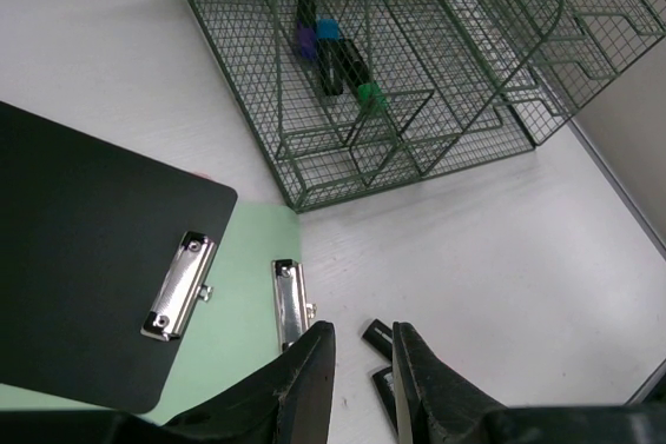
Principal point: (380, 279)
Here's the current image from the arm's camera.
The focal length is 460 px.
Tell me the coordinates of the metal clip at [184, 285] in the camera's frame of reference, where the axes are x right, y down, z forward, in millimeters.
(-164, 5, 386)

